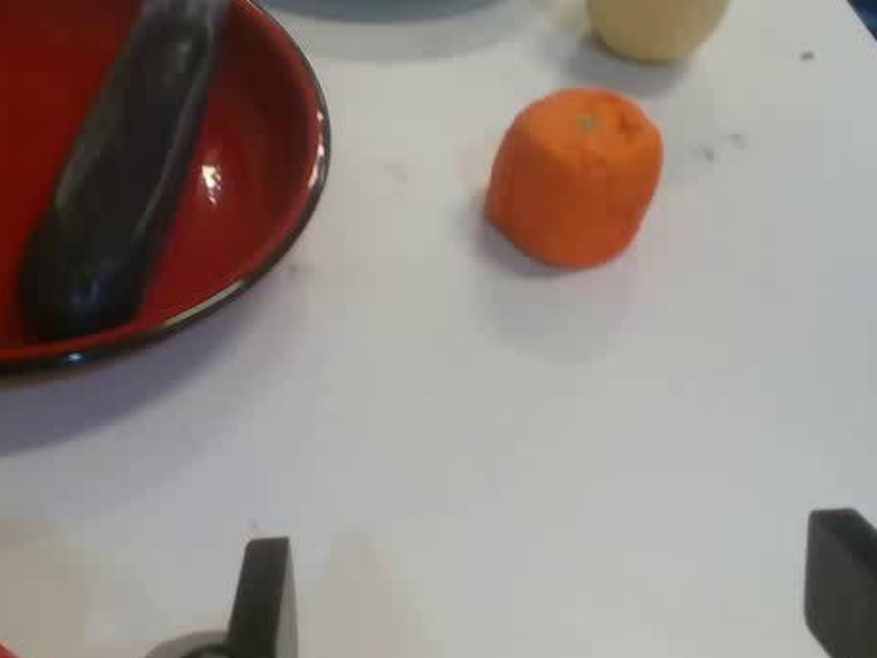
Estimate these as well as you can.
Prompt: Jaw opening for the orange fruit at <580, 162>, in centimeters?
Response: Roughly 6 cm.

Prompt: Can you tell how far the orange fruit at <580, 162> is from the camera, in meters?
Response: 0.42 m or so.

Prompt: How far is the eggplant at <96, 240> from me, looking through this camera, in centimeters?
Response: 37 cm, roughly.

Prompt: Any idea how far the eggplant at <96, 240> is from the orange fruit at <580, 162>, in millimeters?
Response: It comes to 176 mm.

